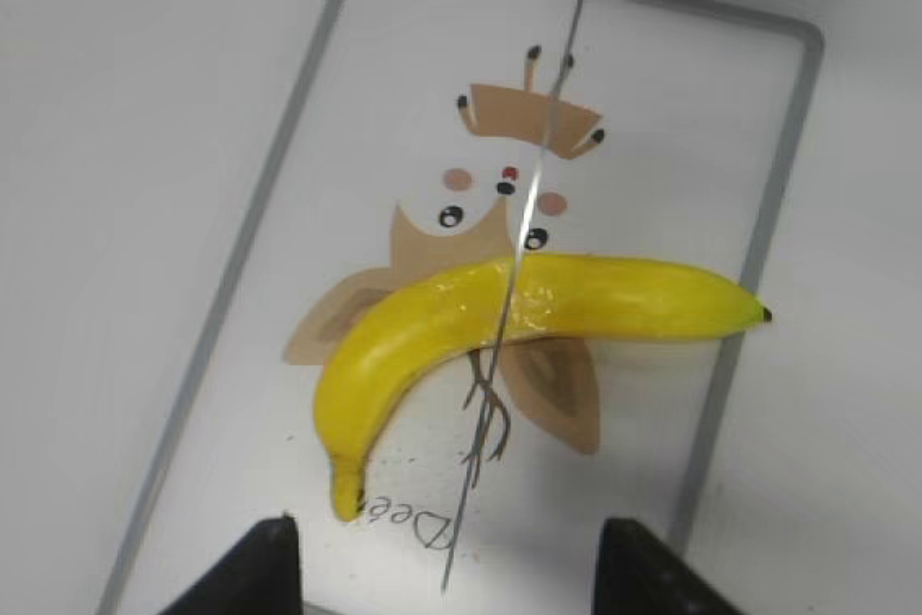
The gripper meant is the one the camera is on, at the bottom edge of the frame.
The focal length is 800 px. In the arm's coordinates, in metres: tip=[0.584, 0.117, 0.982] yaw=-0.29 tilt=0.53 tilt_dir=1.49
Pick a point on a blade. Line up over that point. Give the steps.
Blade: pixel (487, 408)
Where the gripper would land: (500, 532)
Offset right in the picture ≈ -0.006 m
Offset up in the picture ≈ 0.050 m
Picture right, in the arm's axes = (cos(yaw), sin(yaw)) = (cos(-0.29), sin(-0.29)) = (0.958, -0.286)
Picture up, in the arm's axes = (-sin(yaw), cos(yaw)) = (0.286, 0.958)
Move = offset right * picture right + offset up * picture up = -0.006 * (0.958, -0.286) + 0.050 * (0.286, 0.958) = (0.009, 0.050) m
Goal = tip + move = (0.584, 0.117) + (0.009, 0.050) = (0.593, 0.167) m
Length of the move = sqrt(0.009^2 + 0.050^2) = 0.051 m
Already lined up (within 0.02 m)? 0.051 >= 0.02, so no
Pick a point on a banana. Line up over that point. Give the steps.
Banana: pixel (436, 318)
Where the gripper would land: (500, 532)
Offset right in the picture ≈ -0.023 m
Offset up in the picture ≈ 0.082 m
Picture right, in the arm's axes = (cos(yaw), sin(yaw)) = (cos(-0.29), sin(-0.29)) = (0.958, -0.286)
Picture up, in the arm's axes = (-sin(yaw), cos(yaw)) = (0.286, 0.958)
Move = offset right * picture right + offset up * picture up = -0.023 * (0.958, -0.286) + 0.082 * (0.286, 0.958) = (0.001, 0.085) m
Goal = tip + move = (0.584, 0.117) + (0.001, 0.085) = (0.585, 0.202) m
Length of the move = sqrt(0.001^2 + 0.085^2) = 0.085 m
Already lined up (within 0.02 m)? 0.085 >= 0.02, so no
